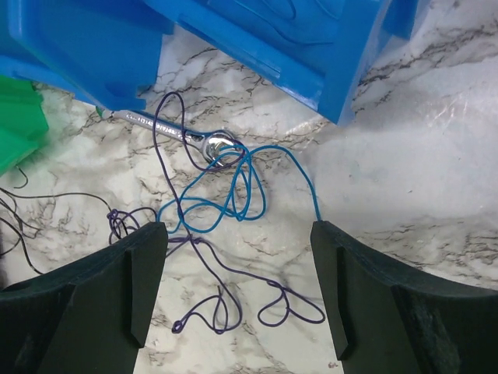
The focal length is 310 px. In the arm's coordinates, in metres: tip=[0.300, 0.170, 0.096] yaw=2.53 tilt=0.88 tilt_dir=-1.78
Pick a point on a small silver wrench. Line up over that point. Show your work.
Small silver wrench: pixel (210, 143)
Where the gripper would land: (289, 206)
Error right in the image ≈ -0.061 m
Error up in the image ≈ 0.047 m
Image right, in the arm's axes = (cos(yaw), sin(yaw)) = (cos(2.53), sin(2.53)) = (-0.819, 0.574)
Image up, in the arm's axes = (-sin(yaw), cos(yaw)) = (-0.574, -0.819)
Move = error right × image right + error up × image up = -0.061 × (-0.819, 0.574) + 0.047 × (-0.574, -0.819) = (0.023, -0.074) m
Goal = tip + move = (0.300, 0.170) + (0.023, -0.074) = (0.323, 0.096) m
Distance to move = √(0.023² + (-0.074)²) = 0.077 m
Already lined up (within 0.02 m)? 0.077 ≥ 0.02, so no
